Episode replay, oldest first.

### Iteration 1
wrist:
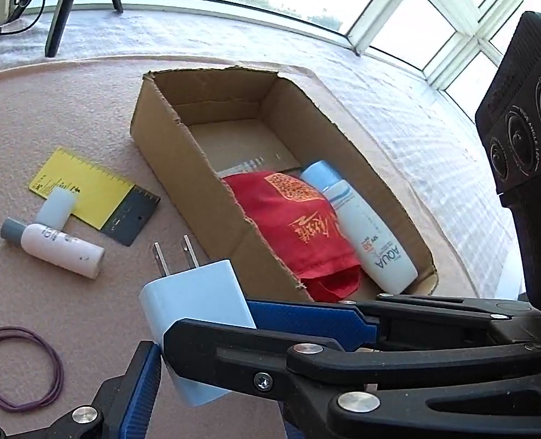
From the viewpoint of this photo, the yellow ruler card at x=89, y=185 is twenty-two centimetres away.
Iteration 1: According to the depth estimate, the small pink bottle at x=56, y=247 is seventeen centimetres from the camera.
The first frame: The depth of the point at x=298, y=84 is fifty-one centimetres.

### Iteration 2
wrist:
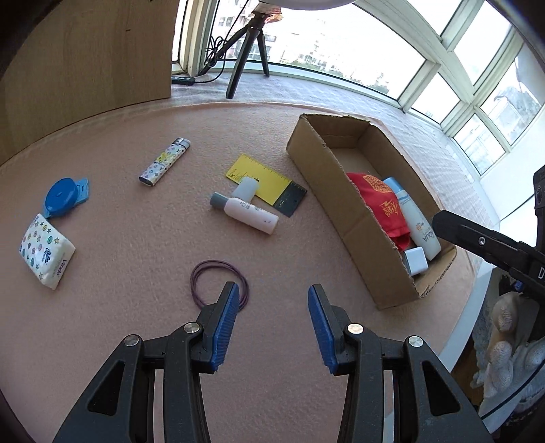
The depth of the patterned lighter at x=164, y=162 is twenty-one centimetres.
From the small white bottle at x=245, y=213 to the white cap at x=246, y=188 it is four centimetres.
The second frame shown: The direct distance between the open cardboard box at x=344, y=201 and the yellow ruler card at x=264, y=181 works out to ten centimetres.
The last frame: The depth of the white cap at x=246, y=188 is twenty-two centimetres.
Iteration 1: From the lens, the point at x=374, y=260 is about twenty-nine centimetres away.
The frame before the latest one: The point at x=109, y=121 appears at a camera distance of twenty-seven centimetres.
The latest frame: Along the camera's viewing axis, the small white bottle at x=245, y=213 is twenty centimetres out.
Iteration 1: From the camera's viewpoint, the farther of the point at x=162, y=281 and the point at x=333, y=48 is the point at x=333, y=48.
